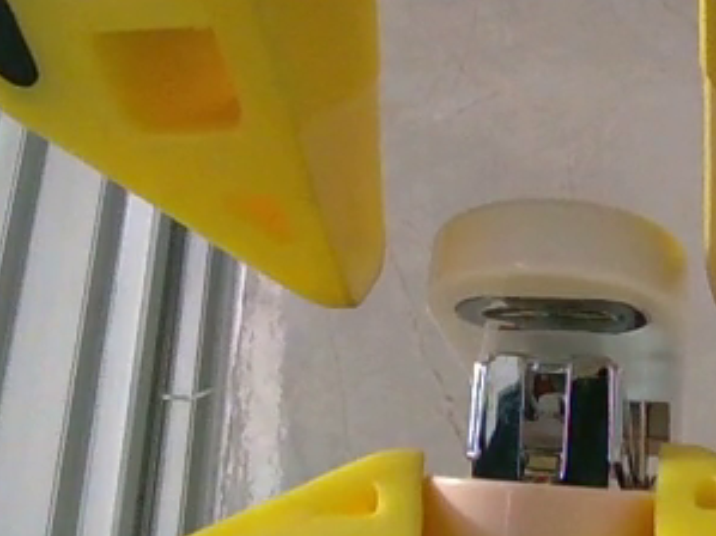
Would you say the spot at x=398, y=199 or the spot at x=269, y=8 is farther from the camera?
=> The spot at x=398, y=199.
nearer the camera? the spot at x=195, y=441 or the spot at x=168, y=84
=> The spot at x=168, y=84.
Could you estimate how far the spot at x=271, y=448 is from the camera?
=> 273 mm.
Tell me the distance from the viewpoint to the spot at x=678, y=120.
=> 271 mm.
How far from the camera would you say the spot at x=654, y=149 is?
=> 271 mm.
